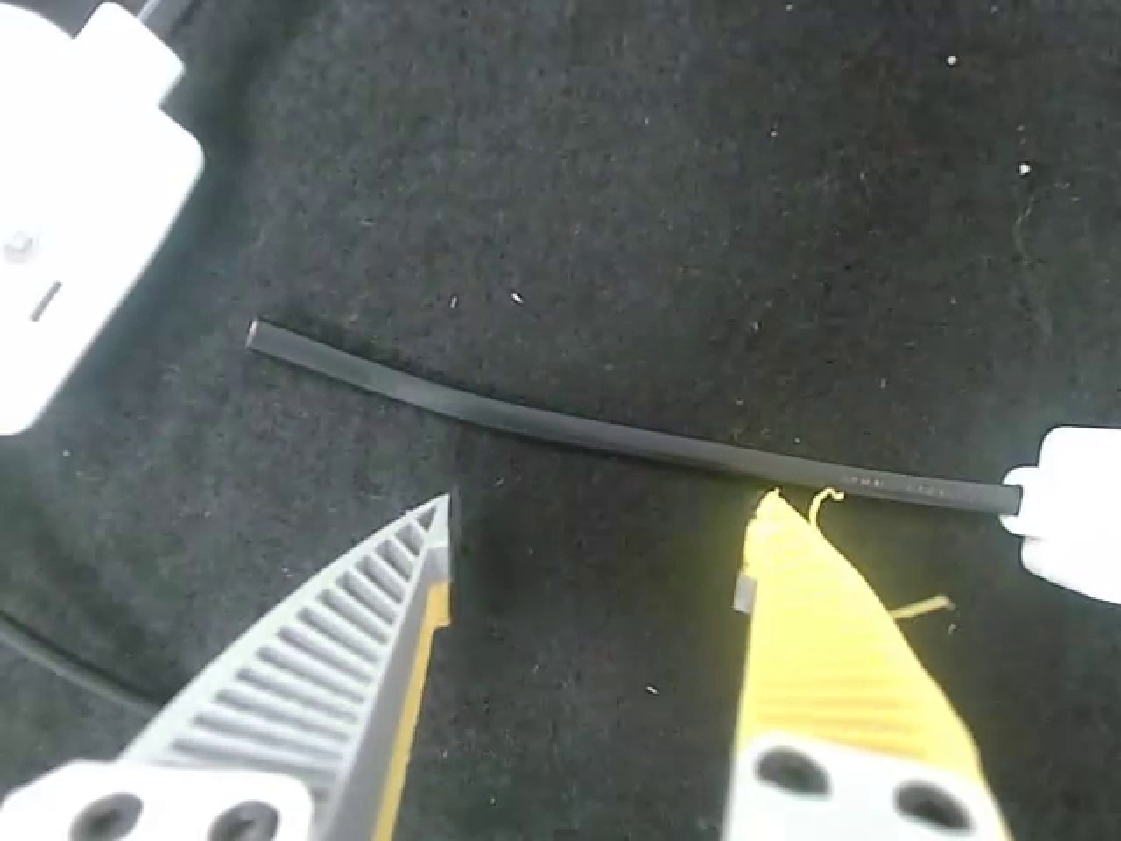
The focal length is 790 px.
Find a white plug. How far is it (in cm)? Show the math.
Position in the image: (1072, 517)
Edges: (1060, 426), (1060, 586)
Apparent size = 586 - 426 = 160 px
Physical size ≈ 2.8 cm
Distance = focal length · physical size / apparent size = 790 · 2.8 / 160 = 13.8 cm
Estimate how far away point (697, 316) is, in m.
0.14
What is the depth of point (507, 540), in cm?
13.7
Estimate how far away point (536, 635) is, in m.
0.14
